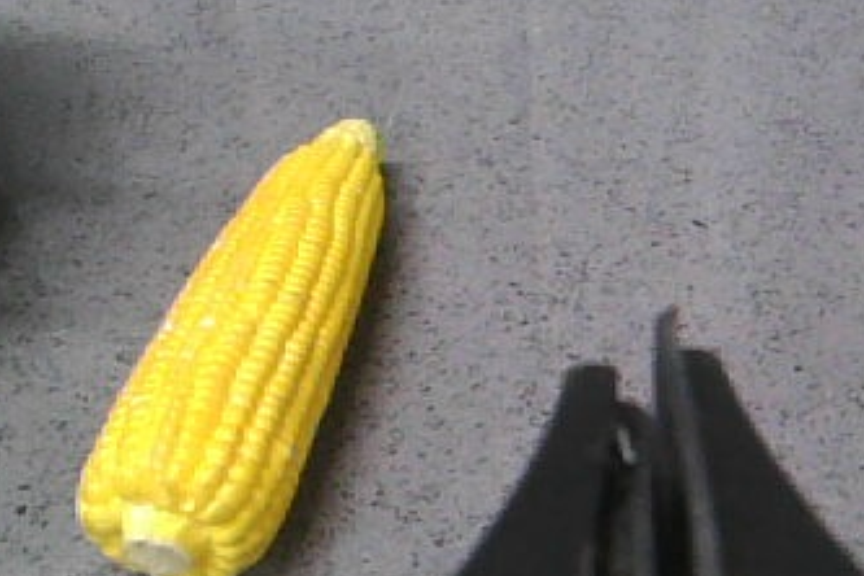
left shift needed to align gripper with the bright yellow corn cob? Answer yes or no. Yes
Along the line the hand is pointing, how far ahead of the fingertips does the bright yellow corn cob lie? Around 16.7 cm
